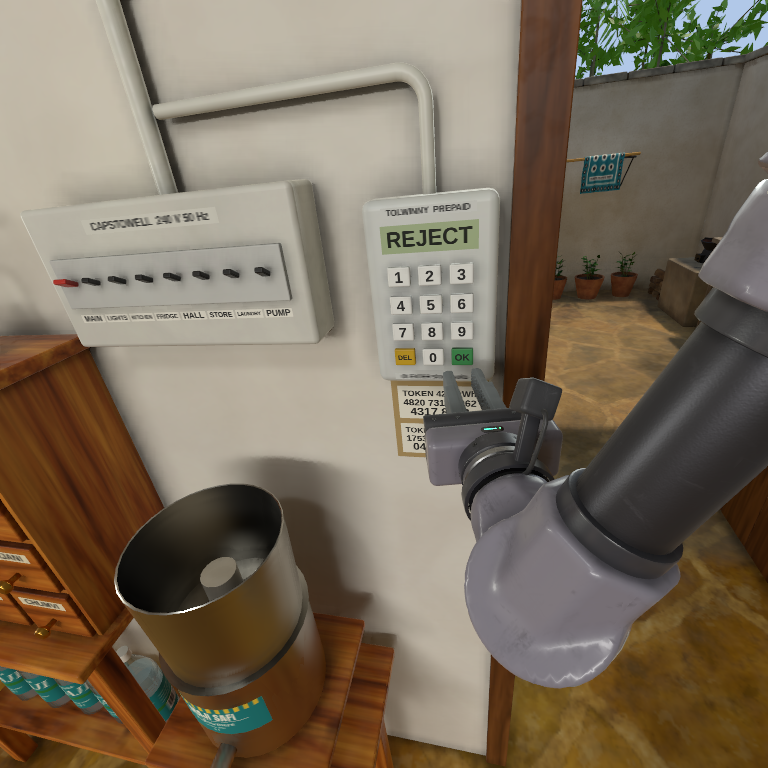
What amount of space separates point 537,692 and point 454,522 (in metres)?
0.98

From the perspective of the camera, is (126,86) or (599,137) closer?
(126,86)

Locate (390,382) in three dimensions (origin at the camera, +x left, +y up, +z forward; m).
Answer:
(-0.010, 0.002, 0.631)

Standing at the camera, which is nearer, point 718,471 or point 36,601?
point 718,471

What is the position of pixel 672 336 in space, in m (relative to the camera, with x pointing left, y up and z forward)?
(-2.554, 0.421, 3.537)

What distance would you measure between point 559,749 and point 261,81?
1.70 m

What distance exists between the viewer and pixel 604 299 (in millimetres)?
4588

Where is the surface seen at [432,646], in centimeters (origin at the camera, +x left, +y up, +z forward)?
(-11.6, -62.6, 95.2)

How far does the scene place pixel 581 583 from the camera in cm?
17.9

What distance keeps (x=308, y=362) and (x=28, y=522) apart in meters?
0.50

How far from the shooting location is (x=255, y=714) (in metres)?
0.58

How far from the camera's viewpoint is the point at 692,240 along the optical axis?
14.672 feet

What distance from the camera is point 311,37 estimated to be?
17.40 inches

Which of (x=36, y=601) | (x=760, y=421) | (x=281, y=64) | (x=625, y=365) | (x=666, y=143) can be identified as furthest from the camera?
(x=666, y=143)

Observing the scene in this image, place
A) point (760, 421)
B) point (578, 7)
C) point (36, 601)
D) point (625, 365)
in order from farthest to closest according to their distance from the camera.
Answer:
point (625, 365)
point (36, 601)
point (578, 7)
point (760, 421)

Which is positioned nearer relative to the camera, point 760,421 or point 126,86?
point 760,421

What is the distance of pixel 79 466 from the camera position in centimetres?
70.6

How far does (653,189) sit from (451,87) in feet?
16.84

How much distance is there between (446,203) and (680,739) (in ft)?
5.29

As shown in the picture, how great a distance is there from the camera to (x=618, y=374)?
3.04 meters

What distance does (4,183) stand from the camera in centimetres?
60.3

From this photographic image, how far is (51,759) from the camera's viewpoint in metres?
1.25

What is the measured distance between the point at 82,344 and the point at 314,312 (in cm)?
39.7
